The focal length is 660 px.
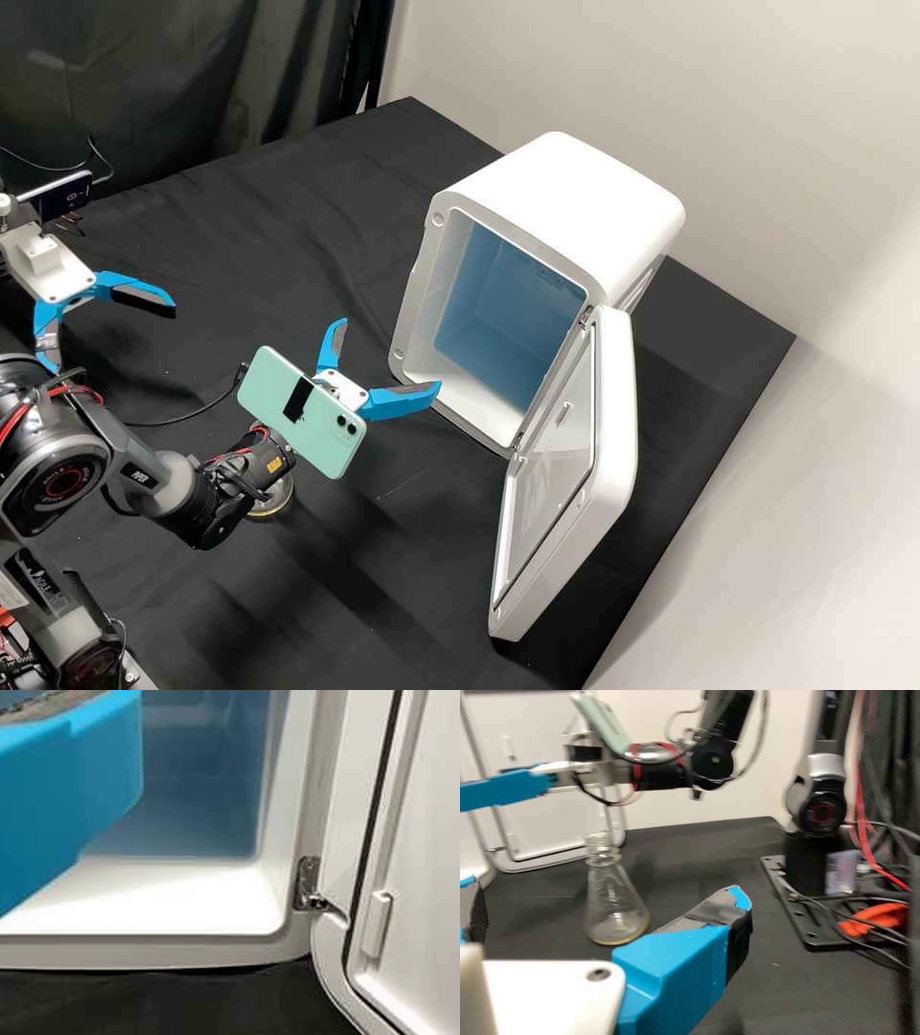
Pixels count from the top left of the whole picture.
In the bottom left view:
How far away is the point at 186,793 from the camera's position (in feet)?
1.74

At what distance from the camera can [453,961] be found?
30.2cm

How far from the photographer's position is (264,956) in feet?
1.30

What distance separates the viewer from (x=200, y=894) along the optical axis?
1.360 feet

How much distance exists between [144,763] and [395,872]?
11.09 inches

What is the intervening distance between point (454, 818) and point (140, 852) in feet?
0.74

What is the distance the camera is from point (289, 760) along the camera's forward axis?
368 millimetres

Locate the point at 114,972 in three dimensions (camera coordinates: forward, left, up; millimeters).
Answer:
(389, 68, -64)

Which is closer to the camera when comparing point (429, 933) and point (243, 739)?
point (429, 933)

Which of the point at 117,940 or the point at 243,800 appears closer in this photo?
the point at 117,940

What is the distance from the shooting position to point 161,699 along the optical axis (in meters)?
0.52

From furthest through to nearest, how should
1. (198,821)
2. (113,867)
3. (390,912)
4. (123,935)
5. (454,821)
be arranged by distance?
(198,821) > (113,867) > (123,935) > (390,912) > (454,821)

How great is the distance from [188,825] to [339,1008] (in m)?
0.18

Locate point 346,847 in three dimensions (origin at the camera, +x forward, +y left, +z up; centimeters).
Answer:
(33.6, -5.7, 0.8)

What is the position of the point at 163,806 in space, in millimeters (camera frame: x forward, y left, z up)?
(510, 52, 44)

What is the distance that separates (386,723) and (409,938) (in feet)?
0.33

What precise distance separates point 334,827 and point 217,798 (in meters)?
0.20

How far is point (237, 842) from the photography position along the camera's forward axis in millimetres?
469

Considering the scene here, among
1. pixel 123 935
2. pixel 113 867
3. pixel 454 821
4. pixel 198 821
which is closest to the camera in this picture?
pixel 454 821

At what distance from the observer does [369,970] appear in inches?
13.75

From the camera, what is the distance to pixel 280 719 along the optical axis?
0.39 metres

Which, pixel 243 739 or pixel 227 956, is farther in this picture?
pixel 243 739

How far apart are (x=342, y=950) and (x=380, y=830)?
0.07 metres
